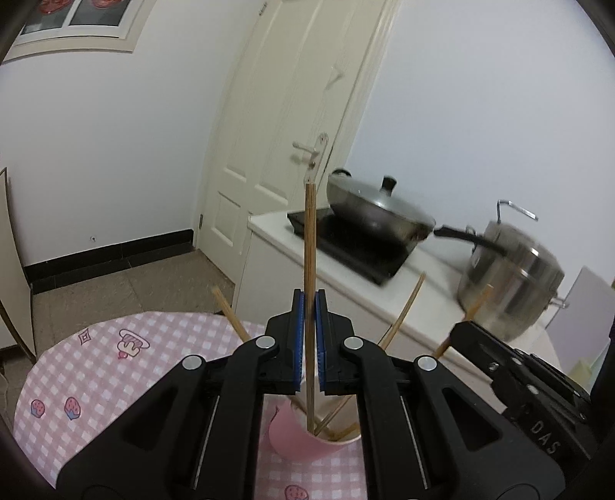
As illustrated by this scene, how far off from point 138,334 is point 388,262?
48.9 cm

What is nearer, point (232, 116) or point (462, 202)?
point (462, 202)

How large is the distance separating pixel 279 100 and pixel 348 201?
80.7cm

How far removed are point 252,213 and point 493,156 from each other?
45.23 inches

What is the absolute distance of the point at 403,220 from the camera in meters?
0.479

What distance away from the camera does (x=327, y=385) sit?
0.216 feet

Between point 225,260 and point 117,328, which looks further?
point 225,260

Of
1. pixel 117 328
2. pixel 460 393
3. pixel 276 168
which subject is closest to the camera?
pixel 460 393

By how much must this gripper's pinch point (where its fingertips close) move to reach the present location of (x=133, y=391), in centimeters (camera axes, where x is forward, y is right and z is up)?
(5.0, -21.2, -15.0)

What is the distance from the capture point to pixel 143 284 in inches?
44.59

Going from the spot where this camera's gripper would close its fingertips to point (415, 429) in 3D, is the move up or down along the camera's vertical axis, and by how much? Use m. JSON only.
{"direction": "down", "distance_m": 0.025}

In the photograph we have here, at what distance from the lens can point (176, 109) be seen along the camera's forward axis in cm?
108.2

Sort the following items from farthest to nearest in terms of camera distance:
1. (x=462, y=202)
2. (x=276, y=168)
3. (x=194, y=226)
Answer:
(x=194, y=226) → (x=276, y=168) → (x=462, y=202)

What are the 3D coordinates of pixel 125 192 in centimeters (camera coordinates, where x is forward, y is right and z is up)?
(108.2, -109.4, 26.7)

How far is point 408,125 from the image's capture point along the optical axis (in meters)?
0.741

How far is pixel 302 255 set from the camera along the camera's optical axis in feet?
1.602

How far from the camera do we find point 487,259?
1.437 feet

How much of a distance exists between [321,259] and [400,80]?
2.434ft

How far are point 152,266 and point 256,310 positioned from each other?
1127 mm

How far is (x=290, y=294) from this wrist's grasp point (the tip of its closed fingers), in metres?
0.398

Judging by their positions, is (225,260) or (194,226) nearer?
(225,260)

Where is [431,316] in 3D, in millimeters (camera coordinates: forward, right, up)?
(424, 249, -162)

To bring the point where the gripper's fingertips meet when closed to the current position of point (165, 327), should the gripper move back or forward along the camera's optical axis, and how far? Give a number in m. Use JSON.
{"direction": "forward", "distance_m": 0.157}

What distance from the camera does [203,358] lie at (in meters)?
0.068

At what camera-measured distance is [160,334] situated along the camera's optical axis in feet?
0.899

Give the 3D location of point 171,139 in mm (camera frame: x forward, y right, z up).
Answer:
(1168, -834, 592)

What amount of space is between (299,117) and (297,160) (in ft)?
0.677
